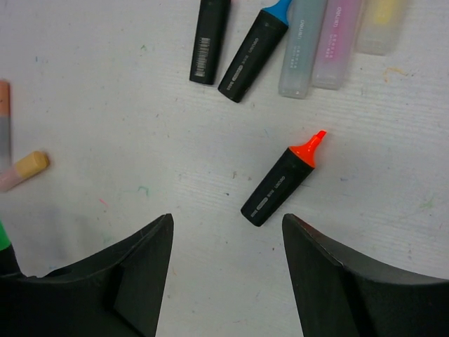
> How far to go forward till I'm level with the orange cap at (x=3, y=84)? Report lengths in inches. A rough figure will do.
9
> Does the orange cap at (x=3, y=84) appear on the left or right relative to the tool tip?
left
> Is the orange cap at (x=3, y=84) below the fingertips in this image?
no
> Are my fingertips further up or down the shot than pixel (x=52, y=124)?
down
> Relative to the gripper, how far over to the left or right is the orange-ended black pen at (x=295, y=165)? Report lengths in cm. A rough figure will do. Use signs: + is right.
5
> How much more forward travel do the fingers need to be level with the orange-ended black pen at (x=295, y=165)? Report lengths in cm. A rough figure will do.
6
